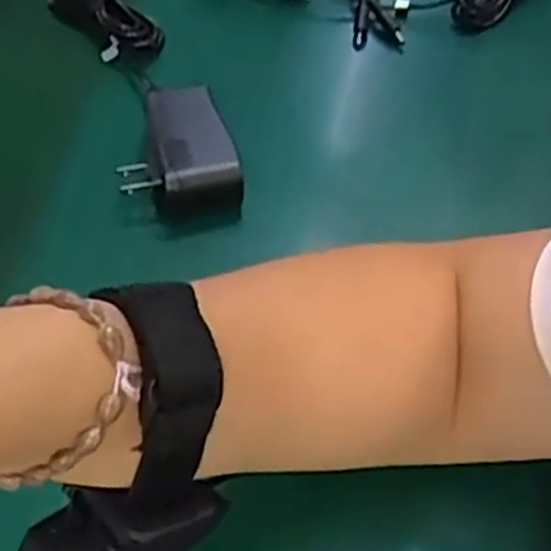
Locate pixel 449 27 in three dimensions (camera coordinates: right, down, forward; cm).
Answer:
(10.9, -15.6, 53.1)

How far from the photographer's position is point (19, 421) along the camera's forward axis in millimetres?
209

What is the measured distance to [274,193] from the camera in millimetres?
737

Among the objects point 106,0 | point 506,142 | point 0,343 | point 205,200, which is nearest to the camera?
point 0,343

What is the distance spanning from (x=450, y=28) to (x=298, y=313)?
305mm

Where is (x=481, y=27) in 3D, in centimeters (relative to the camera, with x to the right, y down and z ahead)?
(12.8, -15.4, 52.4)

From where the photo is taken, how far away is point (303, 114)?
0.649 m

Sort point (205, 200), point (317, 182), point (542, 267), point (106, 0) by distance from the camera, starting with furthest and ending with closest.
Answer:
point (317, 182) → point (106, 0) → point (205, 200) → point (542, 267)

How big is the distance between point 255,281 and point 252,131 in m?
0.395

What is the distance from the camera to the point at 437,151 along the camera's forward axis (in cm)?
67.0

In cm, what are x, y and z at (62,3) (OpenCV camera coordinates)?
(-13.4, -17.1, 53.4)

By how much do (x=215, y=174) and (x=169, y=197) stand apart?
0.086 ft

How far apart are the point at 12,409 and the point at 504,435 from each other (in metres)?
0.184

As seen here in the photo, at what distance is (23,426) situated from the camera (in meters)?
0.211

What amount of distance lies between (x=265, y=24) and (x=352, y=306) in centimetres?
31.9

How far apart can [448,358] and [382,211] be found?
1.519 feet

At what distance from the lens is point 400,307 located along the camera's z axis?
298 millimetres

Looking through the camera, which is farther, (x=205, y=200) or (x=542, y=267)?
(x=205, y=200)

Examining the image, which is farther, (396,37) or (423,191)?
(423,191)

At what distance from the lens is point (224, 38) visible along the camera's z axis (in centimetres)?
58.7

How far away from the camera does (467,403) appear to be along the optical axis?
1.010 feet

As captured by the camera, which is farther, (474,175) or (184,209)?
(474,175)

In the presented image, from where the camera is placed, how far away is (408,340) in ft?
0.983
